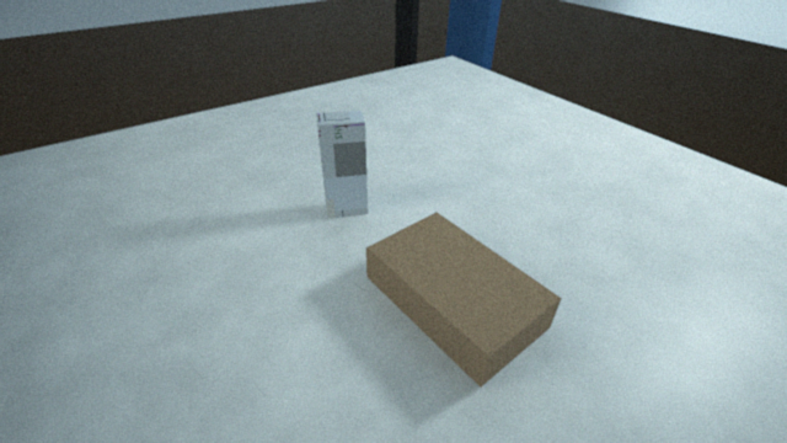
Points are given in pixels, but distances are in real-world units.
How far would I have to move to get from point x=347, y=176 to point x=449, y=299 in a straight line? 19.0 cm
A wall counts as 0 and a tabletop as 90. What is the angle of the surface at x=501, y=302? 90°
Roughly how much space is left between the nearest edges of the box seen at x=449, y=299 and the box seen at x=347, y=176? 8.3 cm
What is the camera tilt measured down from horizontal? 38°
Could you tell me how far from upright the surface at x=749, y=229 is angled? 90°
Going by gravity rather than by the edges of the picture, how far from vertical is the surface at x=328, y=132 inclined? 0°
